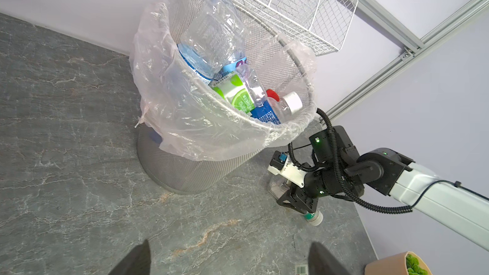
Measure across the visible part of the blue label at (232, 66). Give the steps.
Real size ≈ 5.2 cm
Edge pixels: (220, 73), (246, 59)
Size in pixels = √((246 - 220)² + (73 - 59)²) = 30 px
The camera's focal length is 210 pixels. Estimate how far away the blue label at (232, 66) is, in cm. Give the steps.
Depth = focal length · real size / size in pixels = 210 · 5.2 / 30 = 36.4 cm
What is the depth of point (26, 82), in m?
0.410
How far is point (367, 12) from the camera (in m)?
0.578
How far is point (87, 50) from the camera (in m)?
0.517
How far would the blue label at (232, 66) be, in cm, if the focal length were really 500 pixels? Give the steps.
Depth = focal length · real size / size in pixels = 500 · 5.2 / 30 = 86.7 cm
